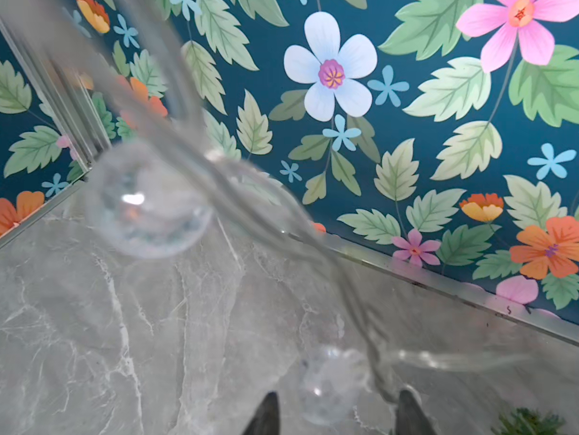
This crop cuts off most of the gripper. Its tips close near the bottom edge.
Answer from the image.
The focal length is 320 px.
From the tips of the fingers, how far forward along the approach axis is the bulb at (335, 377) in m? Roughly is fine.
=> 0.15
